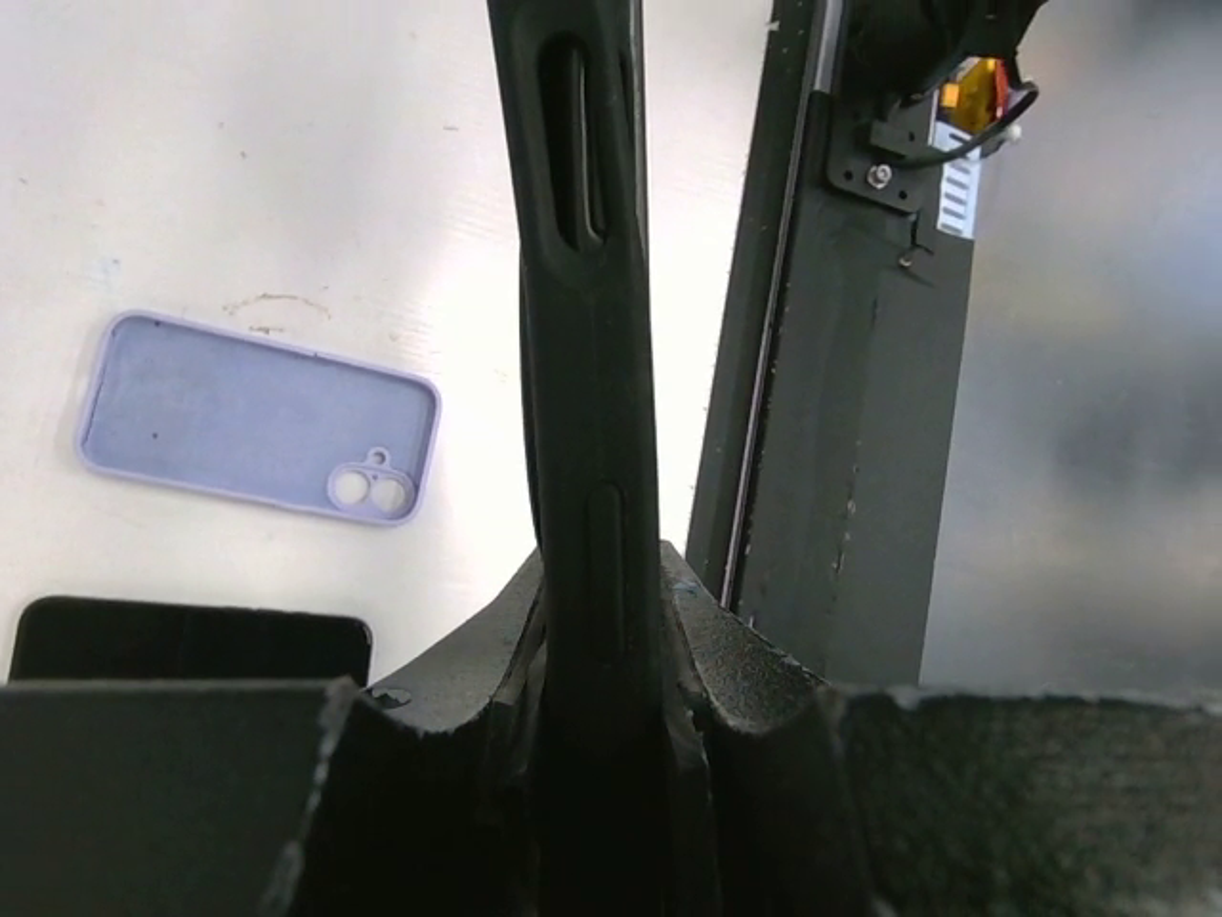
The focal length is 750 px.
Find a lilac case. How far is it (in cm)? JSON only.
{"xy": [197, 409], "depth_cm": 34.2}
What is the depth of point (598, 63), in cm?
6.9
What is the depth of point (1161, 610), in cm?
50.5
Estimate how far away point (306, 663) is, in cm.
34.1
